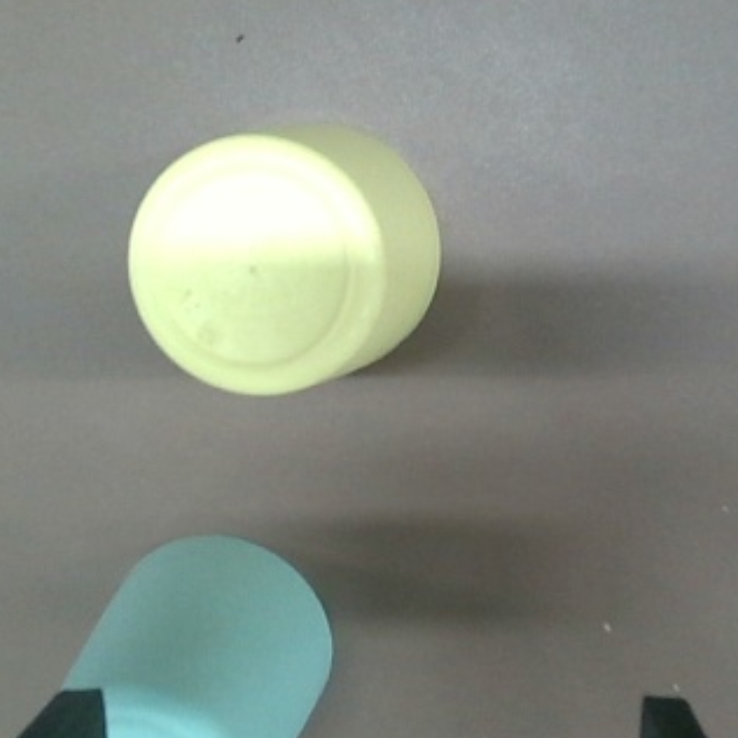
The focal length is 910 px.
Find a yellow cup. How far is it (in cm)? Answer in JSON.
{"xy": [283, 246], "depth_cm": 19.1}
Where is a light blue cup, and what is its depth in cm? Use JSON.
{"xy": [211, 648], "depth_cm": 24.1}
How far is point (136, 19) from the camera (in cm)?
26.2
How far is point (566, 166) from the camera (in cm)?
26.8
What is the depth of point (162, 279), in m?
0.194
